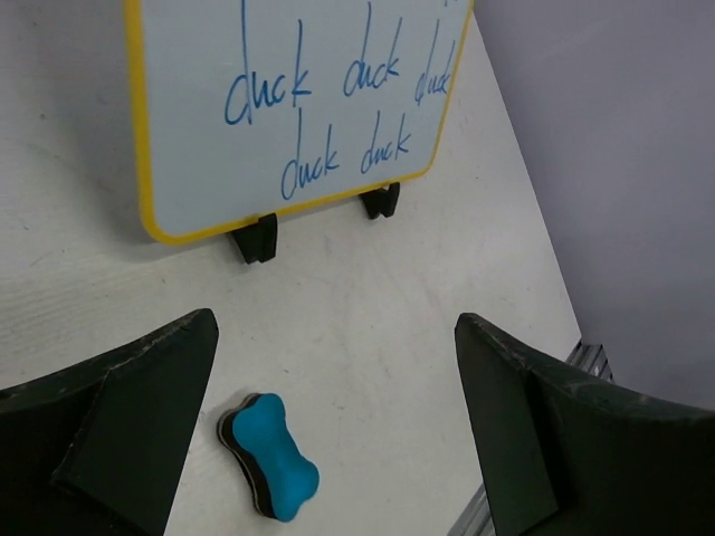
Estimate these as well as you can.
<question>Suppose the image is rotated 180 degrees. Which of the blue writing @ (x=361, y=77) or the blue bone-shaped eraser would end up nearer the bottom edge?
A. the blue writing
B. the blue bone-shaped eraser</question>
<answer>A.</answer>
<question>In pixel coordinates where y counts downward from the top row, which of the blue bone-shaped eraser or the blue writing has the smaller y value?
A. the blue writing
B. the blue bone-shaped eraser</question>
<answer>A.</answer>
